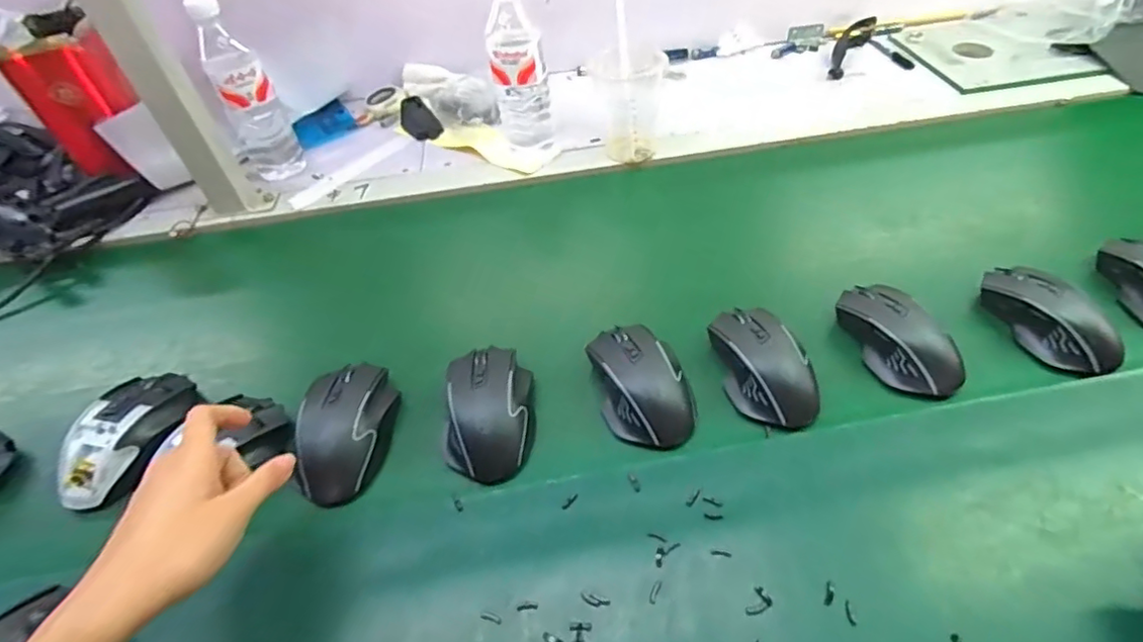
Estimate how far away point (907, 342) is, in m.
0.501
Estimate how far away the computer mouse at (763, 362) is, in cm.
50.7
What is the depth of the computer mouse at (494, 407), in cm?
49.5
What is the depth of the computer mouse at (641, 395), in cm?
50.3
